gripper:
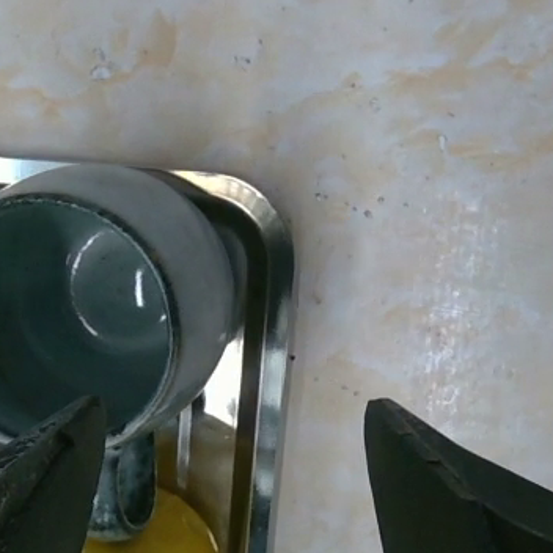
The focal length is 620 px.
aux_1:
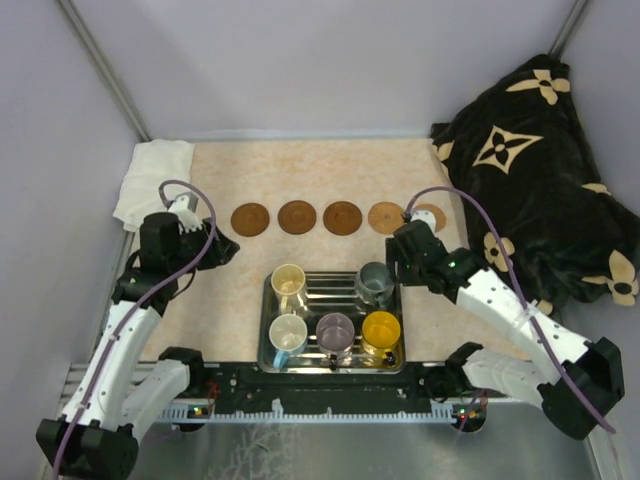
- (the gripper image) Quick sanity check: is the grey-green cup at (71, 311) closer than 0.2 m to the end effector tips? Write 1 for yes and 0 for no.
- 1
